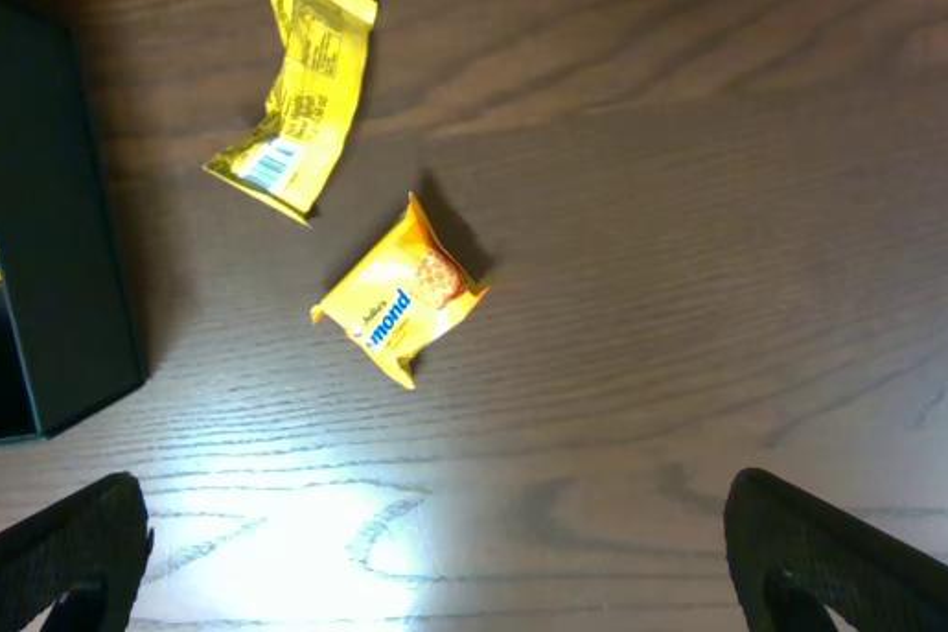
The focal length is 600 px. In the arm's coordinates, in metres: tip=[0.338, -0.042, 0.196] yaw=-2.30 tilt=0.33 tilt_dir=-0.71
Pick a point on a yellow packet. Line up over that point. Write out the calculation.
Yellow packet: pixel (405, 293)
Spot straight below the gripper: (431, 334)
Error right in the image ~ -0.012 m
Error up in the image ~ 0.019 m
Image right, in the arm's axes = (cos(yaw), sin(yaw)) = (cos(-2.30), sin(-2.30)) = (-0.666, -0.746)
Image up, in the arm's axes = (-sin(yaw), cos(yaw)) = (0.746, -0.666)
Move = error right * image right + error up * image up = -0.012 * (-0.666, -0.746) + 0.019 * (0.746, -0.666) = (0.022, -0.004) m
New position = tip + move = (0.338, -0.042) + (0.022, -0.004) = (0.360, -0.046) m
Length of the move = sqrt(0.022**2 + (-0.004)**2) = 0.022 m
Already lined up (within 0.02 m)? 0.022 >= 0.02, so no
